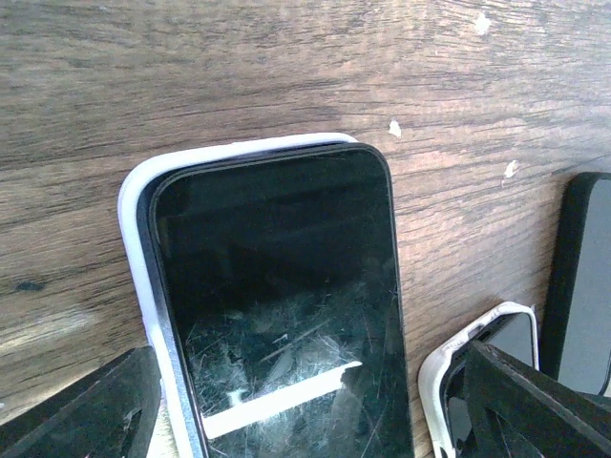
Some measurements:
Prompt: The camera defines the axes x forward, y right, z down. What's the position of the phone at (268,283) relative to it in mm?
Response: (103, -11, 14)

